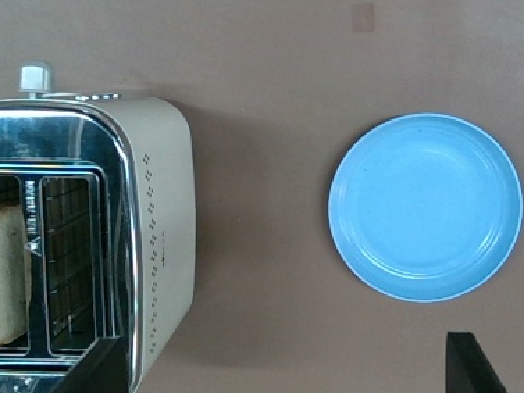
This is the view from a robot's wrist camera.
### Estimate, in the real 3D scene, the distance from the blue plate seen at (426, 200) to the toaster seen at (95, 165). I need it in centimeters.
32.7 cm

### What would you say the width of the blue plate is? I need it in centimeters.
19.7 cm

### distance camera the toaster
I need it in centimeters.
38.8 cm

